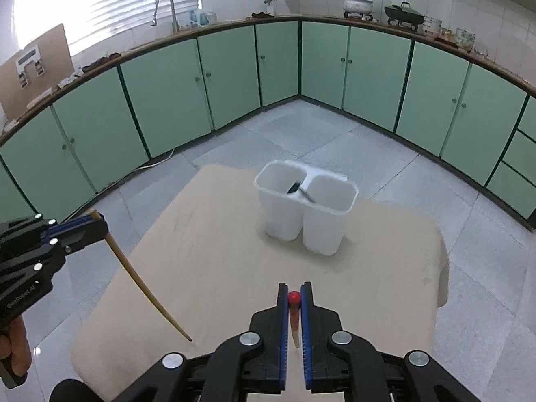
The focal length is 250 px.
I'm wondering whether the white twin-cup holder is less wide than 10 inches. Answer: yes
